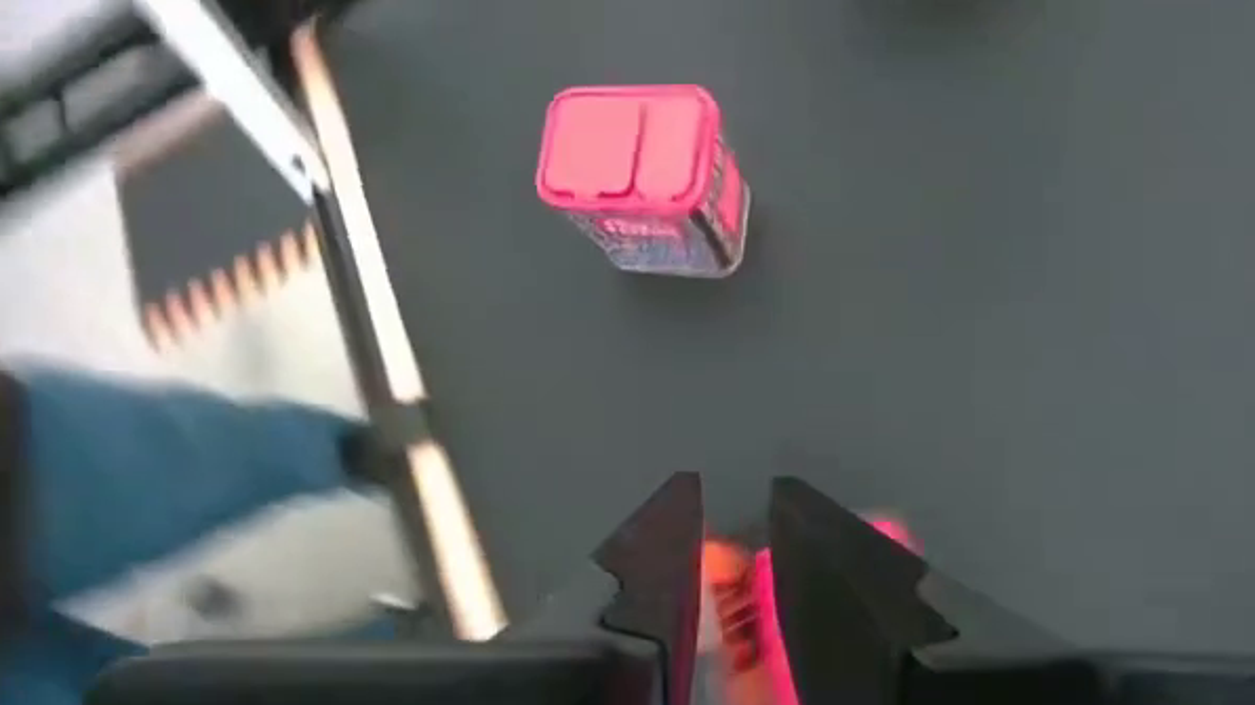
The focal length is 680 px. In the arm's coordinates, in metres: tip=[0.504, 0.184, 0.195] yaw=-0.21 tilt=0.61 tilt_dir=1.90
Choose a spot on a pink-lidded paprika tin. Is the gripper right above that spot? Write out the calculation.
Pink-lidded paprika tin: pixel (641, 179)
Where the gripper would land: (856, 494)
Offset right in the picture ≈ -0.064 m
Offset up in the picture ≈ 0.111 m
Picture right, in the arm's axes = (cos(yaw), sin(yaw)) = (cos(-0.21), sin(-0.21)) = (0.978, -0.208)
Picture up, in the arm's axes = (-sin(yaw), cos(yaw)) = (0.208, 0.978)
Move = offset right × picture right + offset up × picture up = -0.064 × (0.978, -0.208) + 0.111 × (0.208, 0.978) = (-0.040, 0.122) m
New position = tip + move = (0.504, 0.184) + (-0.040, 0.122) = (0.464, 0.306) m
Length of the move = √((-0.040)² + 0.122²) = 0.128 m
Lined up (within 0.02 m)? 0.128 ≥ 0.02, so no
